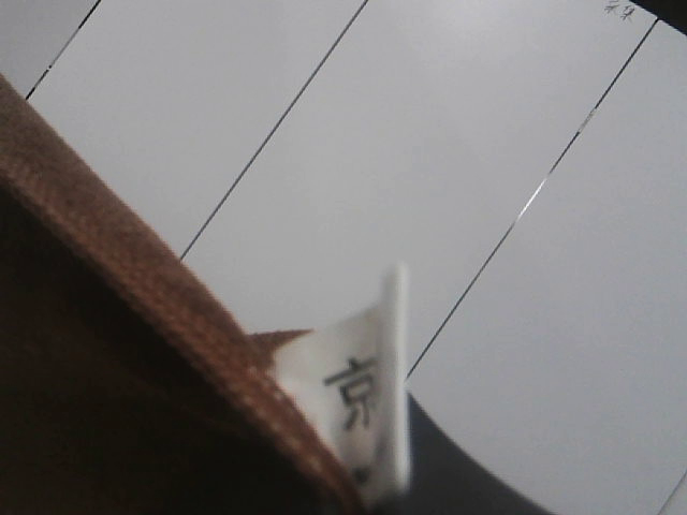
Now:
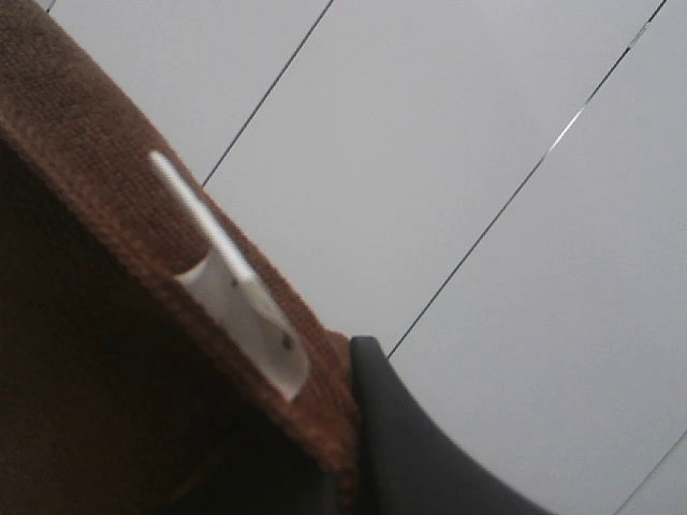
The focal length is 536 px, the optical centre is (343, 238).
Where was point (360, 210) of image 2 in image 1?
[333, 282]
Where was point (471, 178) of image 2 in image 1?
[440, 250]
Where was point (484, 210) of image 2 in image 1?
[453, 281]
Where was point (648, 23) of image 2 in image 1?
[595, 109]
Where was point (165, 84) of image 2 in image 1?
[145, 162]
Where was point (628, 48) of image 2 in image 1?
[578, 132]
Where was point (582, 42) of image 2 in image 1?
[536, 126]
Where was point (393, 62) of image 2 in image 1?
[363, 143]
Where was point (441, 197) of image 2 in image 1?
[412, 269]
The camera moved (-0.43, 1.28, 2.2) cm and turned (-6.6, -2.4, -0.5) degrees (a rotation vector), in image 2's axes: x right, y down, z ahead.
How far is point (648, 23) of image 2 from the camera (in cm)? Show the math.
Match in image 1: (595, 109)
Lens distortion: small
With the camera's turn undone = (595, 109) rotated by (6.6, 2.4, 0.5) degrees = (634, 40)
Disparity in y = 40 - 23 = 17 px
Pixels from centre = 40 - 238 = -198 px
Depth = (focal length * move down - pixels from centre * move ahead) / disparity = (536 * 1.28 - (-198) * 2.2) / 17 = (686.08 - (-435.6)) / 17 = 1121.68 / 17 = 66.0 cm
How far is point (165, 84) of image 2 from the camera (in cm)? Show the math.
Match in image 1: (145, 162)
Lens distortion: small
With the camera's turn undone = (145, 162) rotated by (6.6, 2.4, 0.5) degrees = (167, 98)
Disparity in y = 98 - 84 = 14 px
Pixels from centre = 98 - 238 = -140 px
Depth = (focal length * move down - pixels from centre * move ahead) / disparity = (536 * 1.28 - (-140) * 2.2) / 14 = (686.08 - (-308)) / 14 = 994.08 / 14 = 71.0 cm
